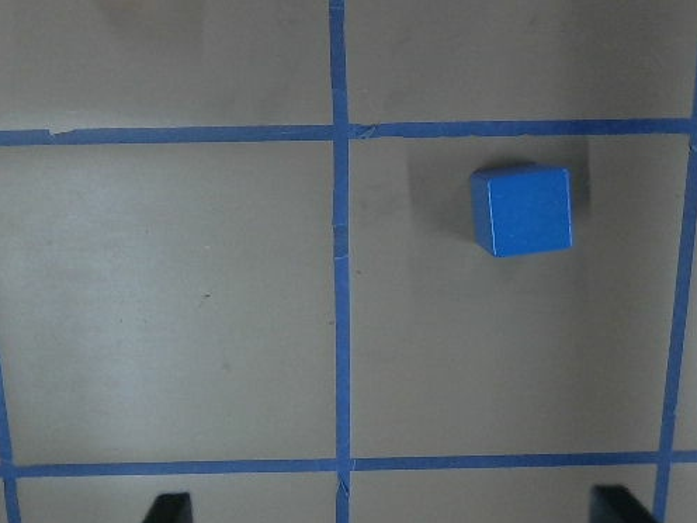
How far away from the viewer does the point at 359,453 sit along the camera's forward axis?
47.8cm

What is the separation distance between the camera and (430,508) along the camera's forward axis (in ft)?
1.60

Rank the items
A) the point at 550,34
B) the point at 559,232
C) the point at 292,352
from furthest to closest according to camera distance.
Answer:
the point at 292,352
the point at 550,34
the point at 559,232

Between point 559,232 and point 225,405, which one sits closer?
point 559,232

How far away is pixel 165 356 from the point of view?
0.46m

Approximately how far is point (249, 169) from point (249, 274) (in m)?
0.07

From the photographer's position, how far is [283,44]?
419 mm

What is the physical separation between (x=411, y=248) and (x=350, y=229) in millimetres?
43

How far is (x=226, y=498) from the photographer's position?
1.581 feet

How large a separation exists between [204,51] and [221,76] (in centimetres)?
1.9

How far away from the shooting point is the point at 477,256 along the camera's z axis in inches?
17.75

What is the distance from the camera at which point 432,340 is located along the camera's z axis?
0.46 meters

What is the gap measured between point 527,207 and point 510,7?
132 mm

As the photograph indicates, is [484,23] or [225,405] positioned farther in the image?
[225,405]

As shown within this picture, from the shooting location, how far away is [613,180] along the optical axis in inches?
17.45

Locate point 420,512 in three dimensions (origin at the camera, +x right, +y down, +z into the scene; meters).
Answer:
(0.054, 0.188, 0.489)

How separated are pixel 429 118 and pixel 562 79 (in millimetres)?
90

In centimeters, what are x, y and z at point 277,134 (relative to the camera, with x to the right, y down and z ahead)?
(-4.7, -8.4, 43.0)

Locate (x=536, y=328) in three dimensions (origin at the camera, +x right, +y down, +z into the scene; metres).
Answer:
(0.132, 0.047, 0.462)

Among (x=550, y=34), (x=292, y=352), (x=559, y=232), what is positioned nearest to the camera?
(x=559, y=232)

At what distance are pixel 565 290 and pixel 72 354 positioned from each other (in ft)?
1.14

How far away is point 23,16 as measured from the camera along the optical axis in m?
0.41

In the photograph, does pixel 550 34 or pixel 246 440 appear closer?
pixel 550 34
